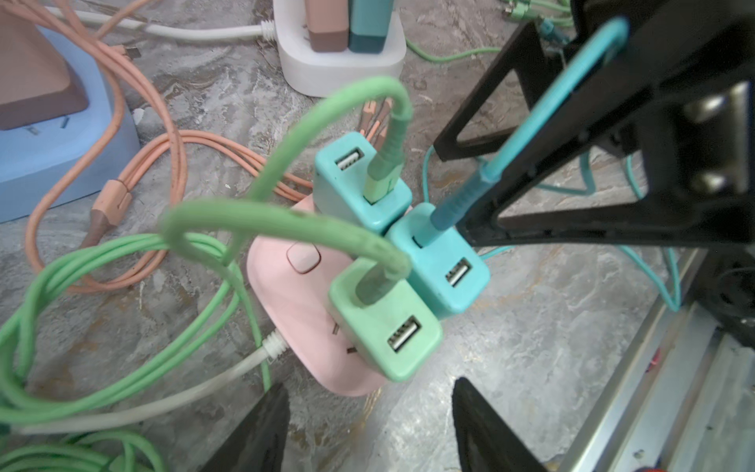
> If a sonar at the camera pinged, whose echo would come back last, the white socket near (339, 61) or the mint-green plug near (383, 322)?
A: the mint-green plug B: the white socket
B
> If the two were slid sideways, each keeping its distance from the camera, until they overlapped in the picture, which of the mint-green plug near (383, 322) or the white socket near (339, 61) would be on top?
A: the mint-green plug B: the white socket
A
